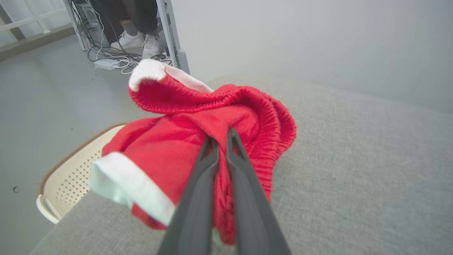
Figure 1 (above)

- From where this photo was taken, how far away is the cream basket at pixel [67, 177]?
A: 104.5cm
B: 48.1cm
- B
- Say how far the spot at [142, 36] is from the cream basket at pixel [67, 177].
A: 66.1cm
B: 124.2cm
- B
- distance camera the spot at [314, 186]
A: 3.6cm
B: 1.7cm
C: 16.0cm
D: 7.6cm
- C
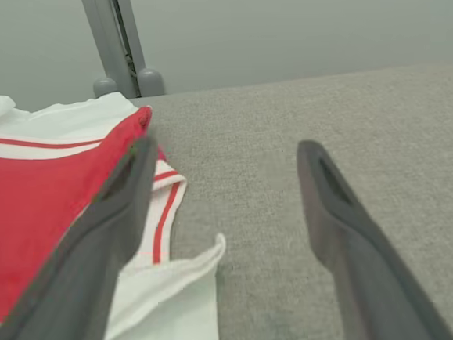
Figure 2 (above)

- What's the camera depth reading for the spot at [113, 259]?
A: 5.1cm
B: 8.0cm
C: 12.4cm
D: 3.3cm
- B
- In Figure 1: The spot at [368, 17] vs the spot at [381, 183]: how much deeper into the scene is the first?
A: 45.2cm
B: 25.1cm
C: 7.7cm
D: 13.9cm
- B
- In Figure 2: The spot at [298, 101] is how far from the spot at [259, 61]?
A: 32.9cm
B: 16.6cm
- A
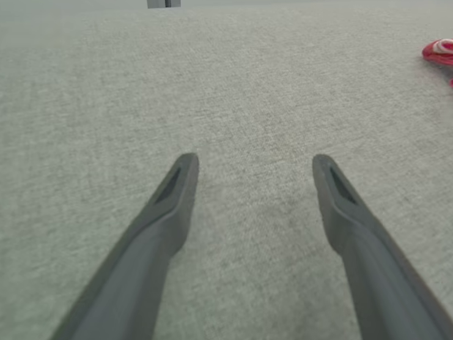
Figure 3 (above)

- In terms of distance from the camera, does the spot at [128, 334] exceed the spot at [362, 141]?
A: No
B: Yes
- A
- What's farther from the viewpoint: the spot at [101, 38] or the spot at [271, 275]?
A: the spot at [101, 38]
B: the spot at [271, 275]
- A
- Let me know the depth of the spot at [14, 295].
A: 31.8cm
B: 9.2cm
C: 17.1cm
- B
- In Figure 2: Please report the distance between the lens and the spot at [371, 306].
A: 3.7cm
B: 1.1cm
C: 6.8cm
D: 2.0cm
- C
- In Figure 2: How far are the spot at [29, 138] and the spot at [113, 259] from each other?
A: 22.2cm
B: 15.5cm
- A
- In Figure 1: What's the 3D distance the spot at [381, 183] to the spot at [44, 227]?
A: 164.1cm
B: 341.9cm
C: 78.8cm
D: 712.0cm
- C
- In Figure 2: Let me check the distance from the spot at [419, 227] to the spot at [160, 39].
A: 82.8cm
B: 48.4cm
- B
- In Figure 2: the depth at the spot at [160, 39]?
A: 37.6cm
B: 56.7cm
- B
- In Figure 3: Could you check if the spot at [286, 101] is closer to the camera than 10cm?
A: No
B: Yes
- A
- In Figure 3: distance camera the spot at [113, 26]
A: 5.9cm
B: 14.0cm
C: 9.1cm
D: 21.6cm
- D
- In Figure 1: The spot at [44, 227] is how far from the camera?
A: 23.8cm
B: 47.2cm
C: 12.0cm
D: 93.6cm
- B
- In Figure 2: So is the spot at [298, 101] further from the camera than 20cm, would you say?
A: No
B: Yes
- B
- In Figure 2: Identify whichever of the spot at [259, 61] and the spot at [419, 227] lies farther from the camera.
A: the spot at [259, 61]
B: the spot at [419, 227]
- A
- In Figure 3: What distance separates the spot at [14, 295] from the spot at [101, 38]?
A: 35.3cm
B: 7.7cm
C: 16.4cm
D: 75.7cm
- C
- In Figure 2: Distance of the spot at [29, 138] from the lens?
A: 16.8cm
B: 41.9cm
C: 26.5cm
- C
